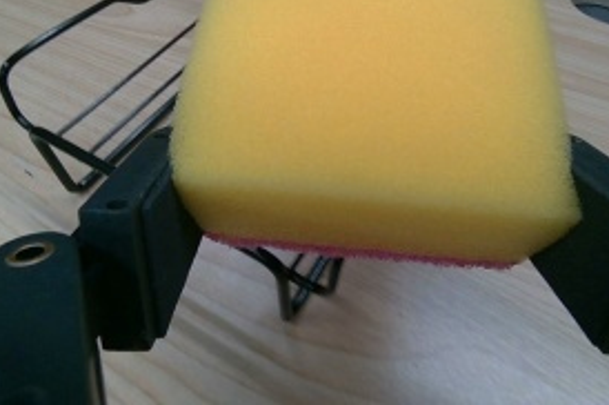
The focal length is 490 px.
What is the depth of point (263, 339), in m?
0.167
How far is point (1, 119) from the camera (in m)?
0.235
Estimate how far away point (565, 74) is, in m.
0.258
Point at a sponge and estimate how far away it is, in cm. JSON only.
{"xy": [367, 143], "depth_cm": 7.5}
